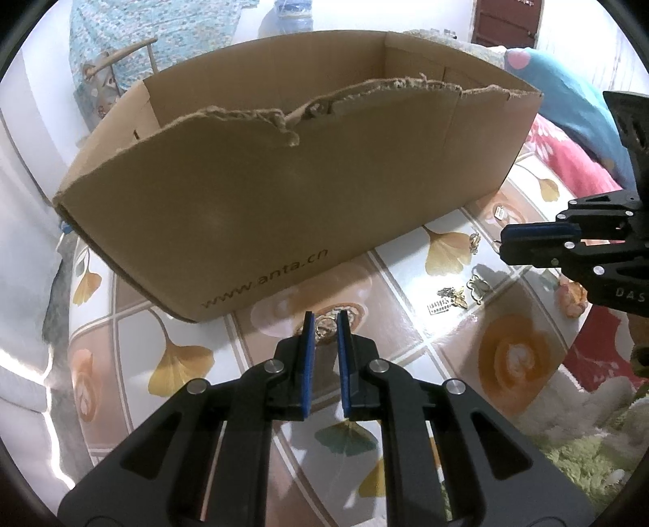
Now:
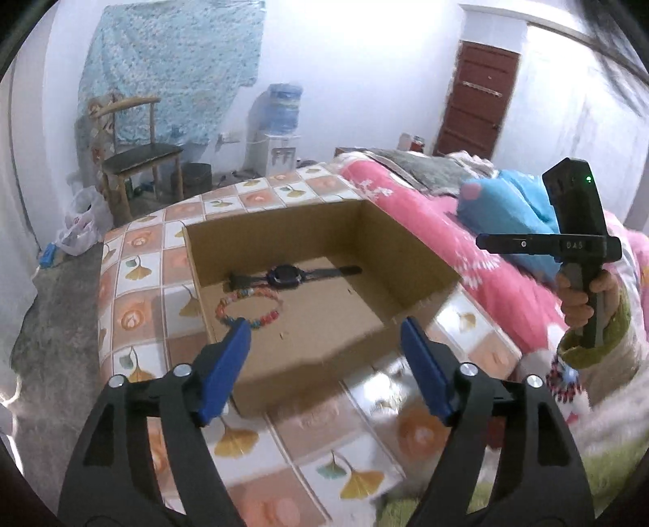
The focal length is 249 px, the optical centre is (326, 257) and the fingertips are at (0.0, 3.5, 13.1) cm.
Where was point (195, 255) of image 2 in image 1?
[155, 106]
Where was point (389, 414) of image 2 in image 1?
[462, 319]
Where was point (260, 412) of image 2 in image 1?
[222, 314]
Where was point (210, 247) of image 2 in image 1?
[176, 99]
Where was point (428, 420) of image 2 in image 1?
[527, 334]
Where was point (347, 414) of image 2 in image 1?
[388, 315]
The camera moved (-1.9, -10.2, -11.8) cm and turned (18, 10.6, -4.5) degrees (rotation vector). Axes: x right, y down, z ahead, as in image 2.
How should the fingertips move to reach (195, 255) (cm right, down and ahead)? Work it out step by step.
Match in image 1: (155, 106)
Lens distortion: too large to triangulate
Estimated depth: about 31.0 cm
Right of the camera: about -18.1 cm
Down from the camera: about -0.3 cm
Offset = (right, down, depth) - fingertips = (-18.1, -0.3, 31.0) - (0.0, 3.5, 13.1) = (-18.1, -3.8, 17.9) cm
If I closed now, would that point be between the fingertips? no
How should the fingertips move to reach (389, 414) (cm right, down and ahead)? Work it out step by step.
Match in image 1: (462, 319)
Lens distortion: too large to triangulate
Estimated depth: about 24.8 cm
Right of the camera: about 7.5 cm
Down from the camera: about 18.7 cm
Offset = (right, down, depth) - fingertips = (7.5, 18.7, 24.8) - (0.0, 3.5, 13.1) = (7.5, 15.2, 11.7) cm
If I closed now, would that point be between the fingertips? no
